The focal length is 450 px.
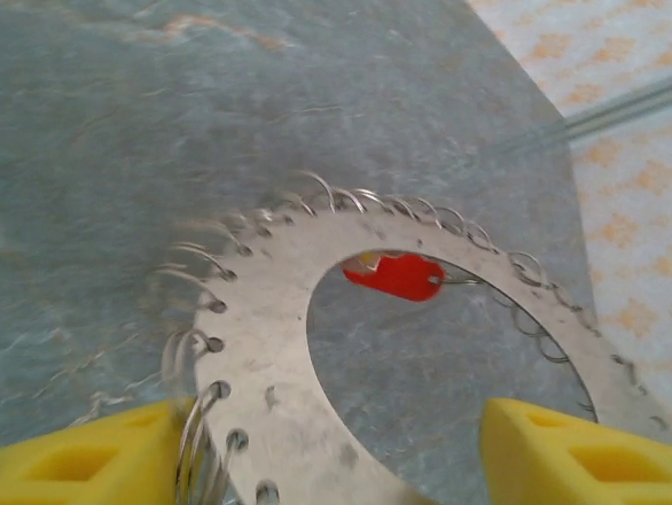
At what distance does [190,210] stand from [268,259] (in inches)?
4.25

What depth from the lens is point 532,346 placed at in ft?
1.513

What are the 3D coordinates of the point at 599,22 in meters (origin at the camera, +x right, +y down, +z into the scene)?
(0.349, -0.305, 0.593)

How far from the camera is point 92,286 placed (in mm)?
176

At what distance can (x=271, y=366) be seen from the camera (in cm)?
9.8

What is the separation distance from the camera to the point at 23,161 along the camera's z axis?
0.550ft

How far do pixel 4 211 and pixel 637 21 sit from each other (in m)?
0.736

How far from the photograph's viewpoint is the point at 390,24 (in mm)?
391

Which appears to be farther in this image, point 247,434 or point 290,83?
point 290,83

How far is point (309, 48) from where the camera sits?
303mm

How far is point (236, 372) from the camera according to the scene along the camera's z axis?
94 millimetres

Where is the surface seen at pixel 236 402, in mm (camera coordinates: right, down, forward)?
(-20, 30, 90)

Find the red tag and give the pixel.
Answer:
[396, 274]

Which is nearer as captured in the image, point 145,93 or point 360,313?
point 145,93

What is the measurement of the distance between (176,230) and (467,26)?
0.463m

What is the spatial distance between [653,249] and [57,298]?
0.781m

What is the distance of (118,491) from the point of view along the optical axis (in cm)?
6.2

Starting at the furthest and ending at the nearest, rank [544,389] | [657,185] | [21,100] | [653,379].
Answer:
[657,185], [653,379], [544,389], [21,100]
